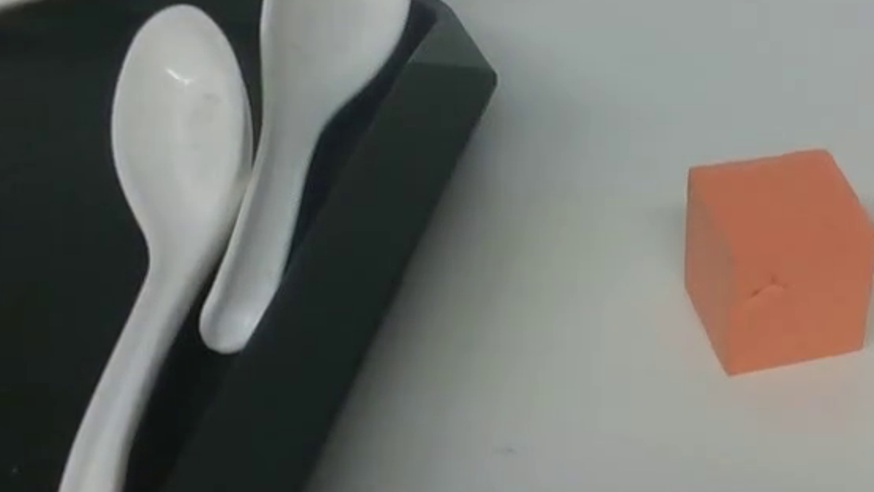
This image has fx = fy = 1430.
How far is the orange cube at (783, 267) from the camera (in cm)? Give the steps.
Actual span ~ 4.7 cm
Edge pixels: (767, 157), (797, 364)
Span in the image = sqrt((797 - 767)**2 + (364 - 157)**2) = 209 px
Distance = focal length * actual span / span in the image = 1430 * 4.7 / 209 = 32.2 cm
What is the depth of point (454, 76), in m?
0.368
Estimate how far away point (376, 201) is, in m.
0.329
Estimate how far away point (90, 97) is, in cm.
40.6
